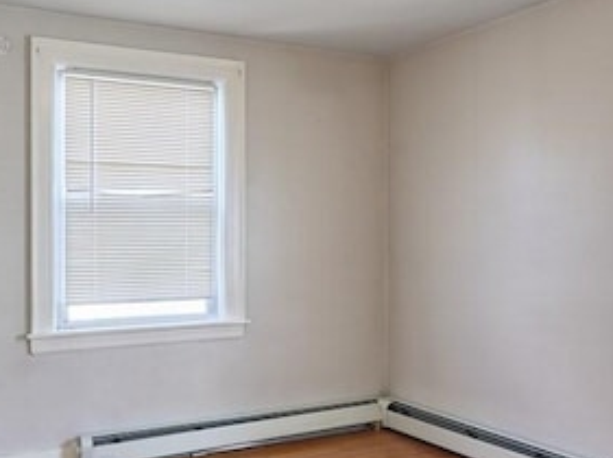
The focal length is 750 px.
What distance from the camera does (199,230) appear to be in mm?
4368

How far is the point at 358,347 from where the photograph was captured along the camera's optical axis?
16.0ft

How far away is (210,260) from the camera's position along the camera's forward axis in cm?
441

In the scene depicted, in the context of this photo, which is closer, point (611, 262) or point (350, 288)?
point (611, 262)

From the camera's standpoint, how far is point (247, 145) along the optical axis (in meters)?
4.49

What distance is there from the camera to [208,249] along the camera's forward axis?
4406 mm

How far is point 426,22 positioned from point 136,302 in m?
2.22

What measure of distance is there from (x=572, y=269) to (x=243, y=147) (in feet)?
6.42

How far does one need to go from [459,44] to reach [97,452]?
303 cm

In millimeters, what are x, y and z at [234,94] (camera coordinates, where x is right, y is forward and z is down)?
(-424, 4437, -768)

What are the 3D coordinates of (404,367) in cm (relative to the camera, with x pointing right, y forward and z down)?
(64, 484, 91)

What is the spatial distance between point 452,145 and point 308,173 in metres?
0.89

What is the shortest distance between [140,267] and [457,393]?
6.53 ft

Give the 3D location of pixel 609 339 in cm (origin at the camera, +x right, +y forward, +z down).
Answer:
(141, 349, 52)

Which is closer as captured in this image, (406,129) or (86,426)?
(86,426)

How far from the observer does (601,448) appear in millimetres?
3488

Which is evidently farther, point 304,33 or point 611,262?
point 304,33

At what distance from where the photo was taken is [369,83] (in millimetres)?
4977

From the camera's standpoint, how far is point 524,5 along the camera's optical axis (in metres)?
3.93

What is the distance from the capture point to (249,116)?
4.51 m

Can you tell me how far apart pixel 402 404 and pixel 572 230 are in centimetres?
168
